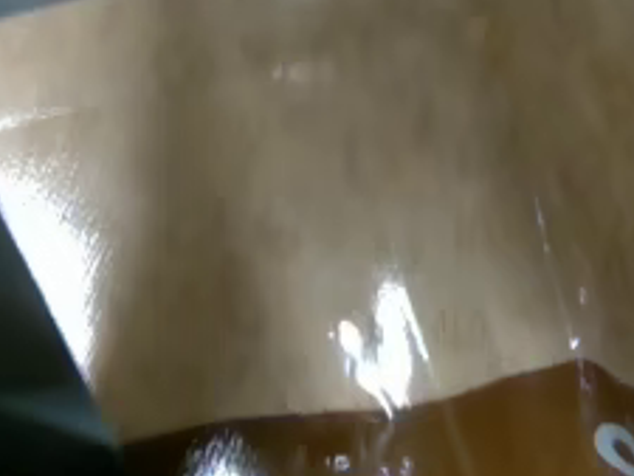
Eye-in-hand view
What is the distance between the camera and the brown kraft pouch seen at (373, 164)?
Maybe 0.096 m.

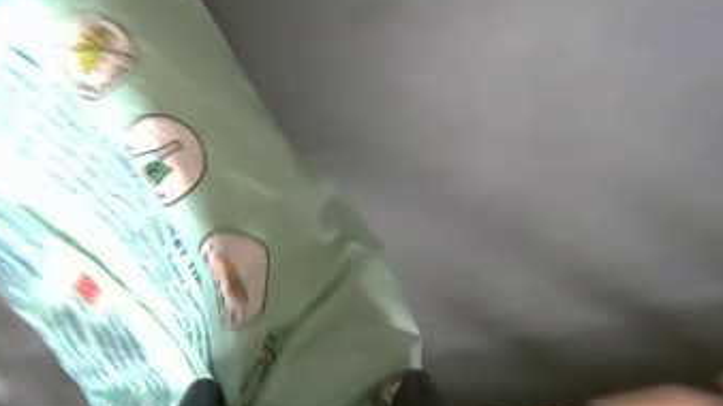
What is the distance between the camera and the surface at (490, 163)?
Maybe 0.193 m.

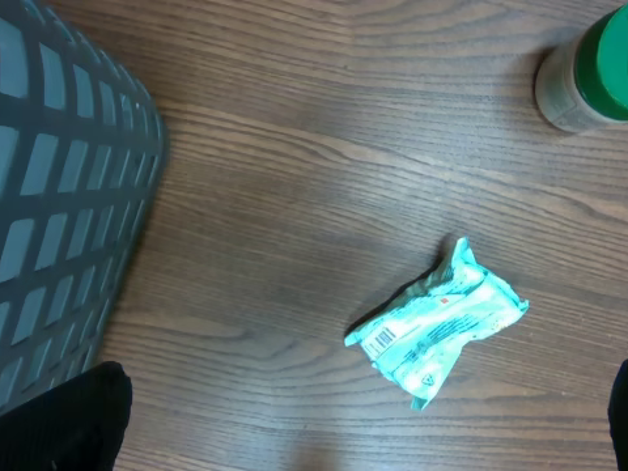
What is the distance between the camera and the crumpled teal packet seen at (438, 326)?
Maybe 0.310 m.

